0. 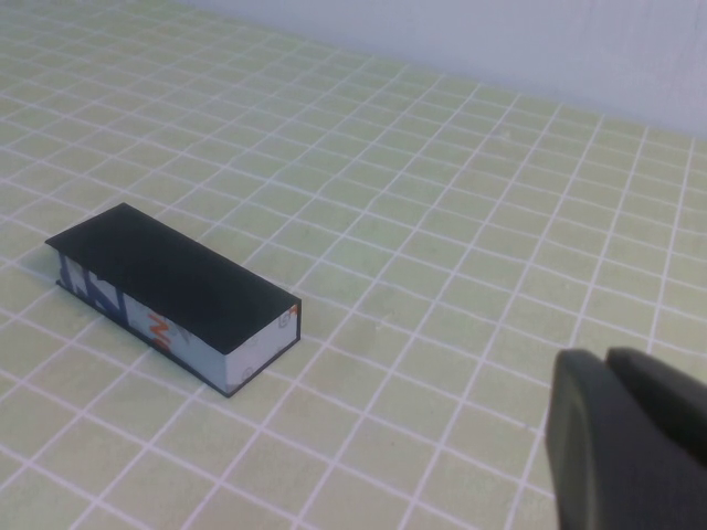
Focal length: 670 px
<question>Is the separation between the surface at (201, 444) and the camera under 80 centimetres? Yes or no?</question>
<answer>Yes.</answer>
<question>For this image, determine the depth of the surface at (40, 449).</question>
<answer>37.4 centimetres.</answer>
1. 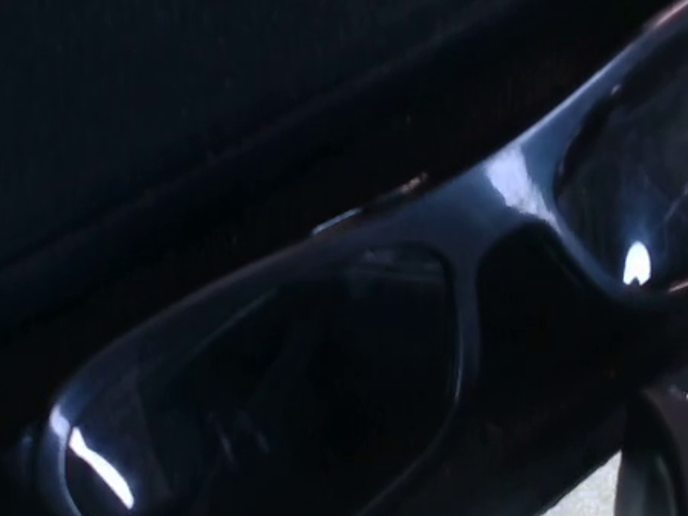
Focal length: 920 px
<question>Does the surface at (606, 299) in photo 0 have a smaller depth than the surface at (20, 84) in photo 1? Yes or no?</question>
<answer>No.</answer>
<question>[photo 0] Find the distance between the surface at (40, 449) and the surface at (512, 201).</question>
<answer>41.3 centimetres.</answer>
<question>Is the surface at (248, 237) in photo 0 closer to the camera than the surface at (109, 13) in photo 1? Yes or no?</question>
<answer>No.</answer>
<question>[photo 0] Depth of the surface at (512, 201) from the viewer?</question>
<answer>58.9 centimetres.</answer>
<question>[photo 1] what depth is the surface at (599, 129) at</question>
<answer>12.7 centimetres.</answer>
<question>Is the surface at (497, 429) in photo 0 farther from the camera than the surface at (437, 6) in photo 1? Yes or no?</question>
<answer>Yes.</answer>
